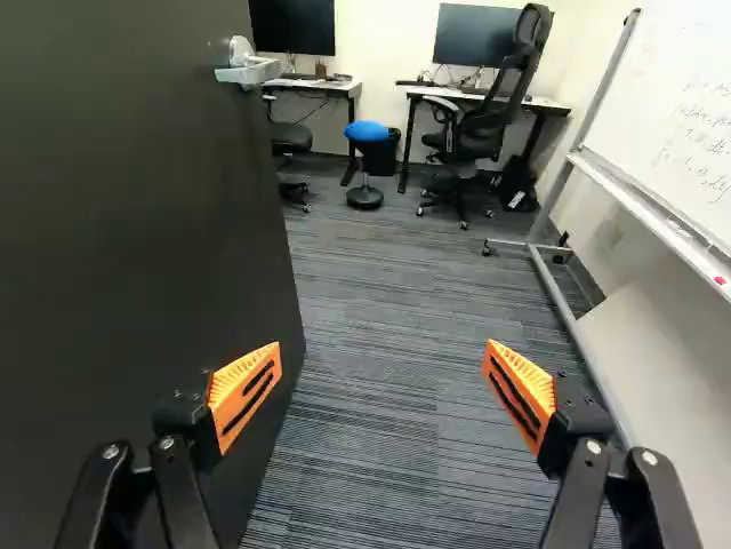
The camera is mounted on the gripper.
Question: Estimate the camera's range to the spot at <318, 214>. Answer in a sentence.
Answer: The distance between the lens and the spot at <318, 214> is 2.13 metres.

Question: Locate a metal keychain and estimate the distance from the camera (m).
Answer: I can't find the metal keychain in this picture.

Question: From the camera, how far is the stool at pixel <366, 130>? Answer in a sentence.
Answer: The image puts the stool at pixel <366, 130> at a depth of 1.83 metres.

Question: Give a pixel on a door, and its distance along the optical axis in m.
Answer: <127, 229>, 0.29 metres

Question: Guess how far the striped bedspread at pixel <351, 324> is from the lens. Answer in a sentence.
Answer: I don't see the striped bedspread anywhere in the frame.

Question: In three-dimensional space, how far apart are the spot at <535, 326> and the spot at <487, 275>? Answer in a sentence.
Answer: The spot at <487, 275> lies at a distance from the spot at <535, 326> of about 0.43 metres.

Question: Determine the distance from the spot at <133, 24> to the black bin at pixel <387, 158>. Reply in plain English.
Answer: Straight-line distance, the spot at <133, 24> to the black bin at pixel <387, 158>: 2.65 metres.

